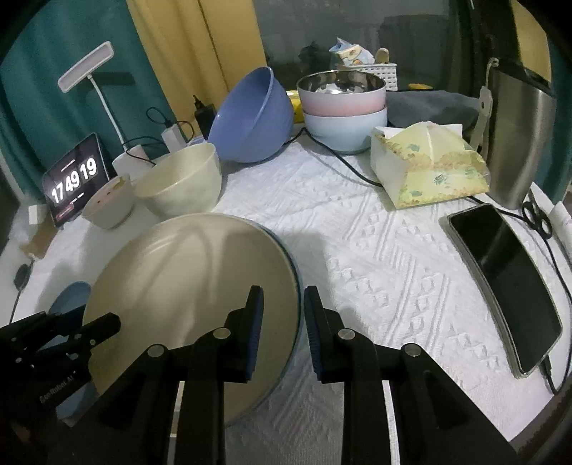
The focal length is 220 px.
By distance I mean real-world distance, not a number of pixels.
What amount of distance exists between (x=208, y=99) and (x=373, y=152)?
0.37 meters

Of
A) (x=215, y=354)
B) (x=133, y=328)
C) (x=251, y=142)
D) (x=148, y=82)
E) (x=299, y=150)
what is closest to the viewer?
(x=215, y=354)

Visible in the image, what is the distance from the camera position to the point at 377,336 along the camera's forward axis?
0.12 m

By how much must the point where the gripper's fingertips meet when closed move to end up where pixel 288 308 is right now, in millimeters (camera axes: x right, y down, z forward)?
(2, 10, 2)

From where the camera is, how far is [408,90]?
0.948 ft

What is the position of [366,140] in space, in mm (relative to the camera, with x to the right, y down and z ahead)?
(103, -115, 244)

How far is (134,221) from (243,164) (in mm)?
205

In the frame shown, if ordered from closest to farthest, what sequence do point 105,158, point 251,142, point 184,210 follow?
point 184,210 → point 251,142 → point 105,158

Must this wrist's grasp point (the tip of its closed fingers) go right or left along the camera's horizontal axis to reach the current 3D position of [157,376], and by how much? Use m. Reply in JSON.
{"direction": "left", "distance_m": 0.042}

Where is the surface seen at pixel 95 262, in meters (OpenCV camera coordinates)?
(-0.300, 0.047, 0.254)

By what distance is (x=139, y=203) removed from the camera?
0.34 meters

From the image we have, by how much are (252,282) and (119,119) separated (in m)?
0.53

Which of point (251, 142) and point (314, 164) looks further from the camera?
point (314, 164)

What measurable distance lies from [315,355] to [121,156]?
1.837ft

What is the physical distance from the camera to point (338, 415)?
0.10m

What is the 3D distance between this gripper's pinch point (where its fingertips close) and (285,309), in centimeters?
1.2

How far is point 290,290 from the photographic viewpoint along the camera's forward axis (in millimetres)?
138

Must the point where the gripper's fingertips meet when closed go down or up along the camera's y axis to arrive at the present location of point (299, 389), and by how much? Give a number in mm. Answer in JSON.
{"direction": "down", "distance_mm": 63}

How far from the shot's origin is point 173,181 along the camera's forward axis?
28.7 centimetres

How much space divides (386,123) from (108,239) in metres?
0.46

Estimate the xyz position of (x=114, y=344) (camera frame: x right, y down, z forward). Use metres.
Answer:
(-0.146, 0.097, 0.129)

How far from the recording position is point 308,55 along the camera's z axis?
20.85 inches

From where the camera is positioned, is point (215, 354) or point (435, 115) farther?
point (435, 115)

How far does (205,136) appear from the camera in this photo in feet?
1.28

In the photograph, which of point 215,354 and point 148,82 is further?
point 148,82

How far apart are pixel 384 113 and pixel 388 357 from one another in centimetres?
26.9

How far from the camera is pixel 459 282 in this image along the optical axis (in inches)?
5.05
